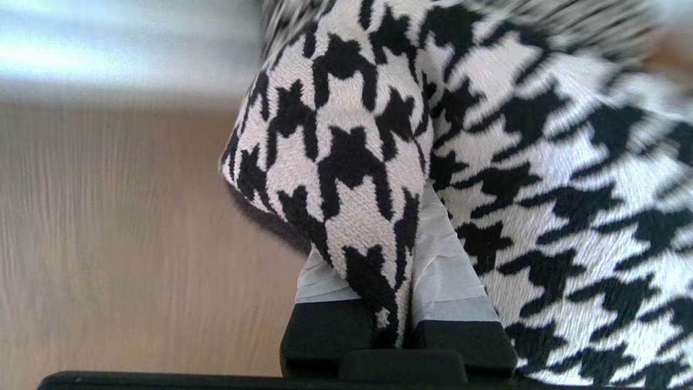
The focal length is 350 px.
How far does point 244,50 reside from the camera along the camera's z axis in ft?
0.891

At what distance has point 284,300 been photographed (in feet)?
1.296

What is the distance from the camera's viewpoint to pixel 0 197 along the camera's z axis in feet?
0.918
